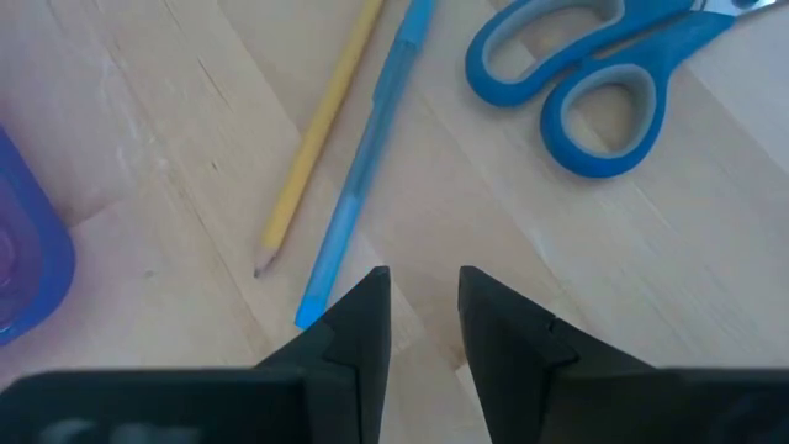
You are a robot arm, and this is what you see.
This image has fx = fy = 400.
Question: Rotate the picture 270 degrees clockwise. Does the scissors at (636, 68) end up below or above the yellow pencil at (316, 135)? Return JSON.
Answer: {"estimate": "above"}

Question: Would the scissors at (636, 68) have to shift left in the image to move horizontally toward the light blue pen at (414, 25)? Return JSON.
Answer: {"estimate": "yes"}

